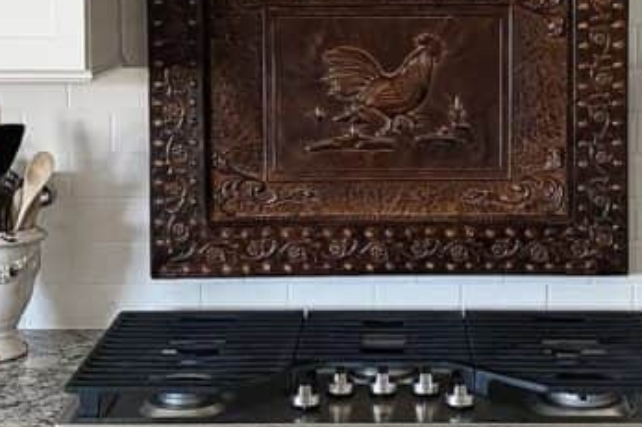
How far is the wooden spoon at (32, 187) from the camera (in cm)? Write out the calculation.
Edge pixels: (41, 151), (28, 229)
Real size across the view ≈ 13.7 cm
Apparent size = √((41 - 28)² + (229 - 151)²) = 79 px
Focal length ≈ 1450 px
Distance from the camera = focal length · real size / apparent size = 1450 · 13.7 / 79 = 251.5 cm
